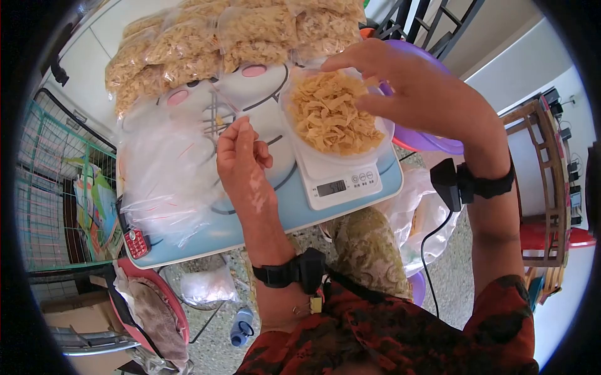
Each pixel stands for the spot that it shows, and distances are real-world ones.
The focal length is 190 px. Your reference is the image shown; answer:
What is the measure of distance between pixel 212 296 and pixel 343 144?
0.76 m

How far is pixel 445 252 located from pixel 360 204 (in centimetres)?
104.0

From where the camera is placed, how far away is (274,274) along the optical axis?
24.4cm

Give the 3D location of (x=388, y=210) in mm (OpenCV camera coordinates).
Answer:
(228, 65, 511)

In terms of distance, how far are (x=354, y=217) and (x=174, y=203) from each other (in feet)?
1.08

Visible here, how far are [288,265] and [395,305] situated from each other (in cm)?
19.0

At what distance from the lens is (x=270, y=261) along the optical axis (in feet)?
0.80

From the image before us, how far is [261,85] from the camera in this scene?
0.34 m

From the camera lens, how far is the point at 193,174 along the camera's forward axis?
273mm

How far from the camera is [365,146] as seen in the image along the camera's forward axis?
0.26 m

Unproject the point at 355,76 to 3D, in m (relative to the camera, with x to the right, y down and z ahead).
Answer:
(0.061, -0.146, 0.216)

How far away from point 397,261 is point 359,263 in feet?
0.29

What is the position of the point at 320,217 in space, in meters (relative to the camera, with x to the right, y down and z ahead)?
(0.020, 0.049, 0.313)

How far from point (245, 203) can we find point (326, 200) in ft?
0.43

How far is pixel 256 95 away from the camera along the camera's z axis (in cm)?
33.3

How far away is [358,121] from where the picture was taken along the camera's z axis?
9.70 inches

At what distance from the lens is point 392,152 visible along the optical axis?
36.5 centimetres

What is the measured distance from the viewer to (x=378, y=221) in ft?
1.18
